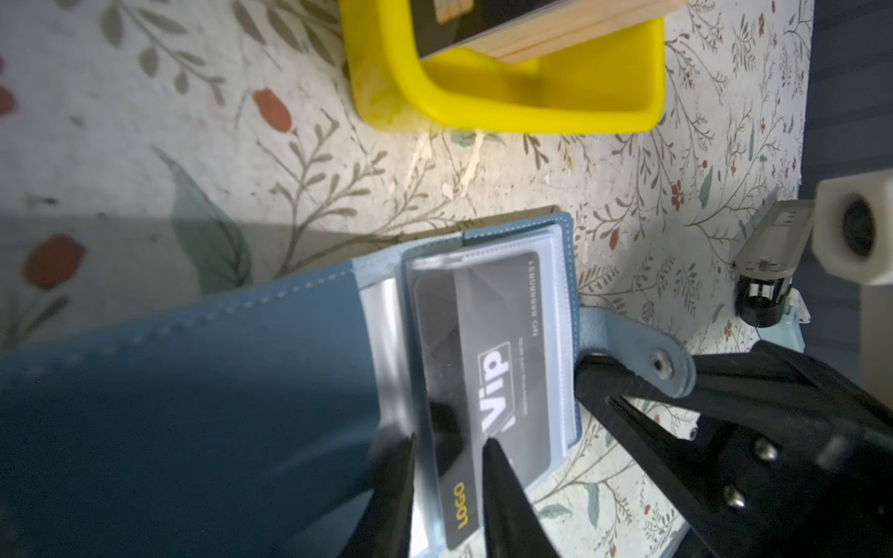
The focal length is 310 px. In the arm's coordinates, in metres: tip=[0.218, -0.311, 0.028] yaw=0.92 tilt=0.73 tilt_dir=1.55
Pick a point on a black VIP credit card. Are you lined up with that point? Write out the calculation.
Black VIP credit card: pixel (479, 305)
Where the gripper would land if lowered vertically: (445, 456)
Offset right in the image ≈ 0.010 m
Offset up in the image ≈ 0.043 m
Image right, in the arm's axes = (cos(yaw), sin(yaw)) = (cos(0.92), sin(0.92)) = (0.606, 0.796)
Image up, in the arm's axes = (-sin(yaw), cos(yaw)) = (-0.796, 0.606)
Move = offset right × image right + offset up × image up = 0.010 × (0.606, 0.796) + 0.043 × (-0.796, 0.606) = (-0.028, 0.034) m
New position = tip + move = (0.218, -0.311) + (-0.028, 0.034) = (0.190, -0.277) m
Length of the move = √((-0.028)² + 0.034²) = 0.044 m
Lined up (within 0.02 m)? 0.044 ≥ 0.02, so no
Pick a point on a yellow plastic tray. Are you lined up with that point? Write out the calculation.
Yellow plastic tray: pixel (593, 88)
Where the gripper would land if lowered vertically: (445, 456)
Offset right in the image ≈ 0.053 m
Offset up in the image ≈ 0.111 m
Image right, in the arm's axes = (cos(yaw), sin(yaw)) = (cos(0.92), sin(0.92)) = (0.606, 0.796)
Image up, in the arm's axes = (-sin(yaw), cos(yaw)) = (-0.796, 0.606)
Move = offset right × image right + offset up × image up = 0.053 × (0.606, 0.796) + 0.111 × (-0.796, 0.606) = (-0.056, 0.109) m
New position = tip + move = (0.218, -0.311) + (-0.056, 0.109) = (0.162, -0.202) m
Length of the move = √((-0.056)² + 0.109²) = 0.123 m
Lined up (within 0.02 m)? 0.123 ≥ 0.02, so no
